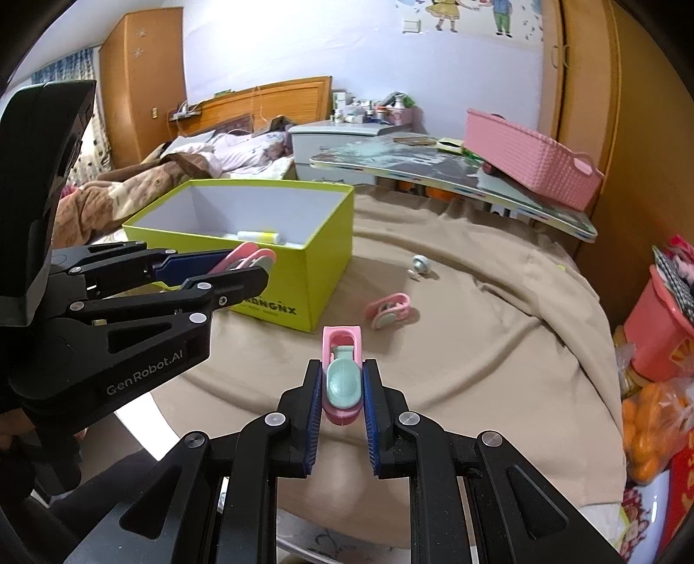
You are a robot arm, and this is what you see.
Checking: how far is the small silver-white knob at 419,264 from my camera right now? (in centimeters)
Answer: I'd say 31.6 centimeters.
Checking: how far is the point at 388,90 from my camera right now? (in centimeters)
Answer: I'd say 105.8 centimeters.
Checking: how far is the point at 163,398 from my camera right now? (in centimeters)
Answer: I'd say 19.6 centimeters.
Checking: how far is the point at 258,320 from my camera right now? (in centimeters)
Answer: I'd say 27.0 centimeters.
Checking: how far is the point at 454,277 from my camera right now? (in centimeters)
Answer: I'd say 32.2 centimeters.
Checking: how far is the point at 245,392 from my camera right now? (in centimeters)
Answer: I'd say 20.7 centimeters.
